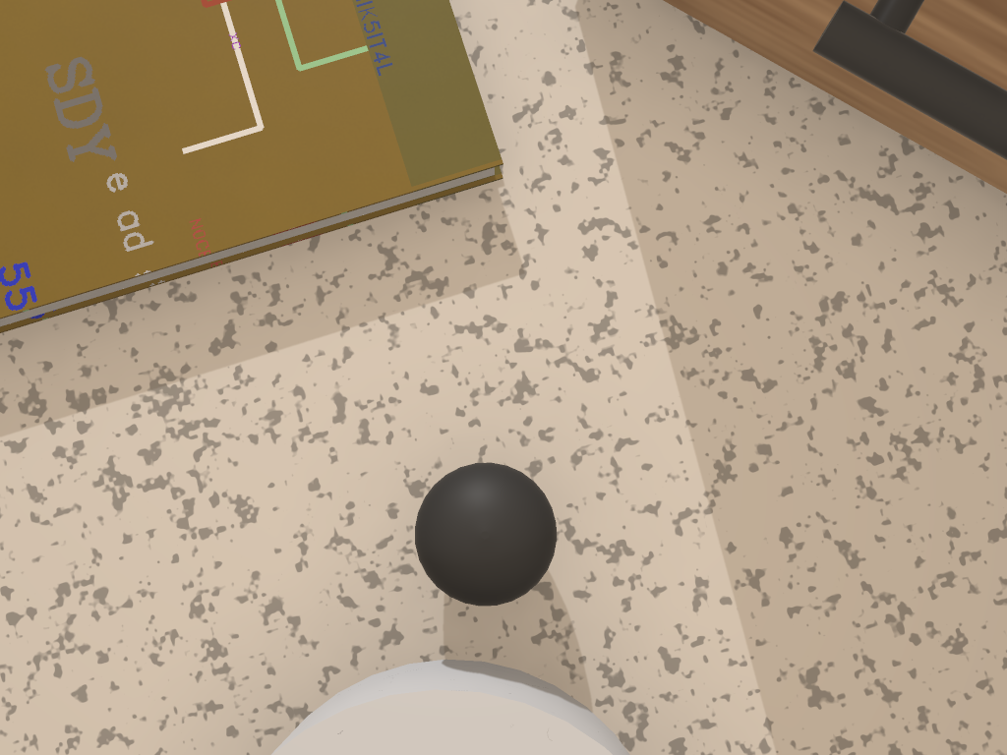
Along the camera's viewing axis, the ball seen at (486, 534) is twenty-five centimetres out.
Seen from the camera, the surface at (391, 686) lies at a depth of twenty-four centimetres.
The distance between the lens and the surface at (501, 513) is twenty-five centimetres.
The range from the camera to the surface at (387, 606) is twenty-eight centimetres.
The depth of the surface at (510, 581) is twenty-five centimetres.
Between the surface at (318, 667) and the ball seen at (486, 534), the distance is seven centimetres.
